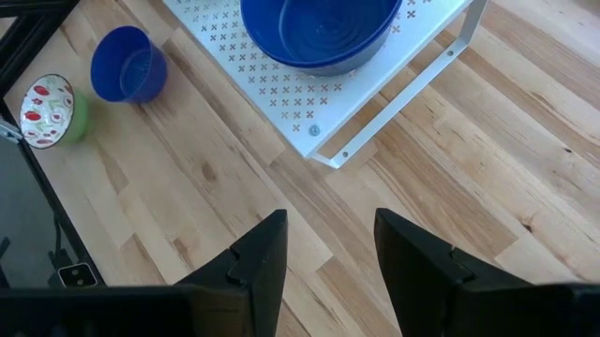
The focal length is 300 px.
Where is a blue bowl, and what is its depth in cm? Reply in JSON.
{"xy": [320, 36], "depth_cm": 24.8}
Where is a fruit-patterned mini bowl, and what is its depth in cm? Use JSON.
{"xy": [54, 104], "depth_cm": 52.0}
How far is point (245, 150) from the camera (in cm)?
42.5
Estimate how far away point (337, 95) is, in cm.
24.8
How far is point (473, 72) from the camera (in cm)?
34.5
